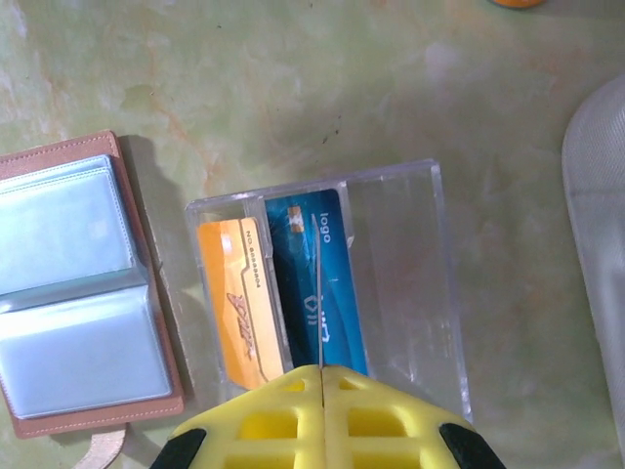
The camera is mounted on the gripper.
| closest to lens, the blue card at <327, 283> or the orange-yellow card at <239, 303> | The blue card |
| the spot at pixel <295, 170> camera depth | 0.199 m |
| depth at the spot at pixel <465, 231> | 0.196 m |
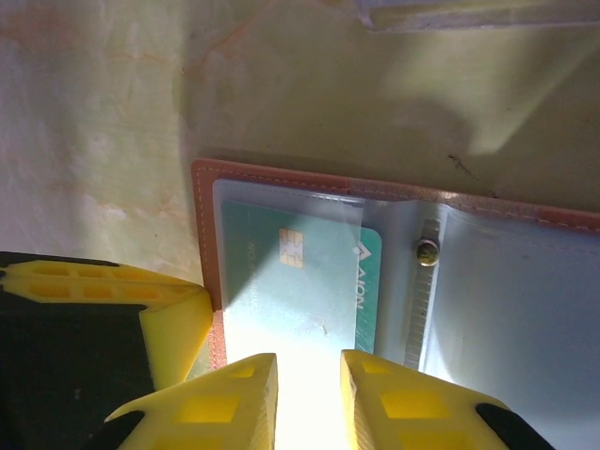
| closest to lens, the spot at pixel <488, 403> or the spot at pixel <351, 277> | The spot at pixel <488, 403> |
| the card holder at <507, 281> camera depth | 0.083 m |
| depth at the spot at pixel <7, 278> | 0.105 m |
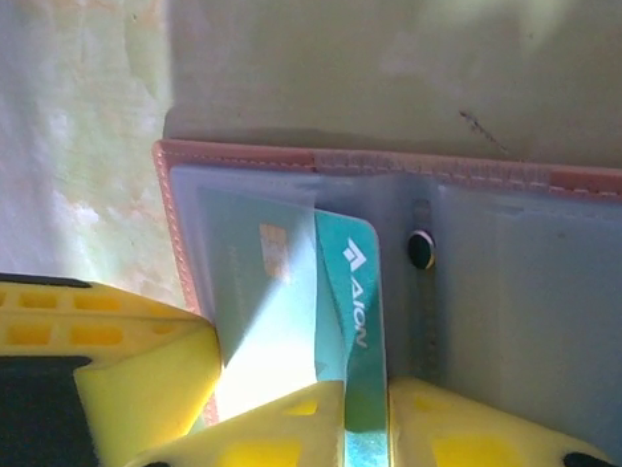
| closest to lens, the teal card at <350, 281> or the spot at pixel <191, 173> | The teal card at <350, 281> |
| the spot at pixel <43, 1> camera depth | 0.156 m |
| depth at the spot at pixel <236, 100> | 0.110 m |
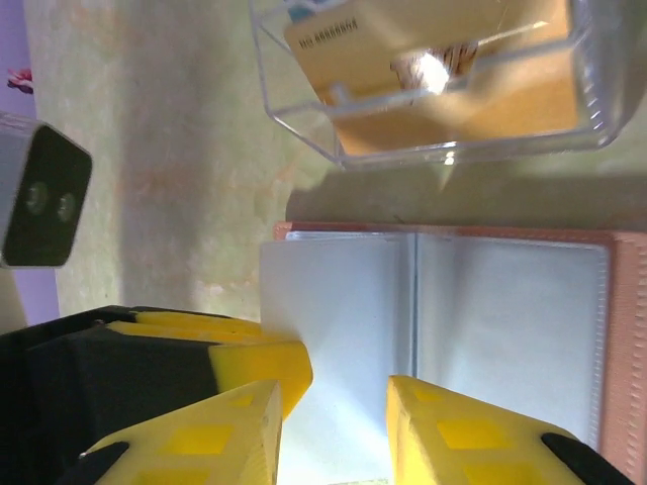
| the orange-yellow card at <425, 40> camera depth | 0.117 m |
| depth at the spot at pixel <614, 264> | 0.111 m |
